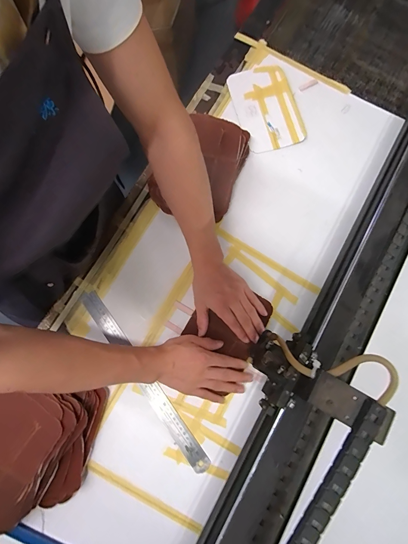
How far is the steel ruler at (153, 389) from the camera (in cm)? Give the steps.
Endpoints: (85, 291), (205, 471)
Real size ≈ 40.0 cm
Size in the image = sqrt((205 - 85)^2 + (471 - 291)^2) = 216 px
Focal length ≈ 290 px
Distance = focal length * real size / size in the image = 290 * 40.0 / 216 = 53.7 cm
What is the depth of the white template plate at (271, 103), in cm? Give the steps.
Endpoints: (253, 68), (282, 148)
Real size ≈ 19.0 cm
Size in the image = sqrt((282 - 253)^2 + (148 - 68)^2) = 85 px
Distance = focal length * real size / size in the image = 290 * 19.0 / 85 = 64.8 cm
